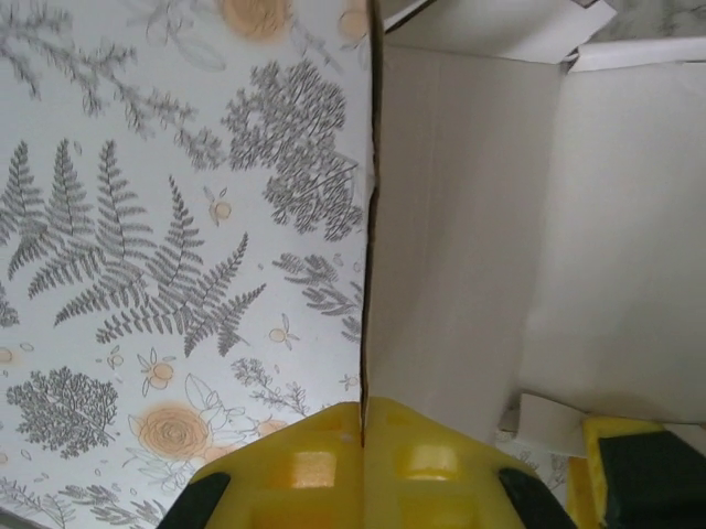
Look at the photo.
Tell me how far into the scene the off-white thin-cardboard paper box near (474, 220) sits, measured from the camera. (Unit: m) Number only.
0.223
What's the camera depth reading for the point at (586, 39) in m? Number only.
0.192
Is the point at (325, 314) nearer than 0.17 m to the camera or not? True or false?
false
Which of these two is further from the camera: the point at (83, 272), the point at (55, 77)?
point at (83, 272)
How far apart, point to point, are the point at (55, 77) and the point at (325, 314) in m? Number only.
0.162
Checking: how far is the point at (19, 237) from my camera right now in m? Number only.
0.203
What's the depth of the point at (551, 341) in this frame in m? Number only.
0.249
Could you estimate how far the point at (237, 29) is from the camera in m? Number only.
0.180
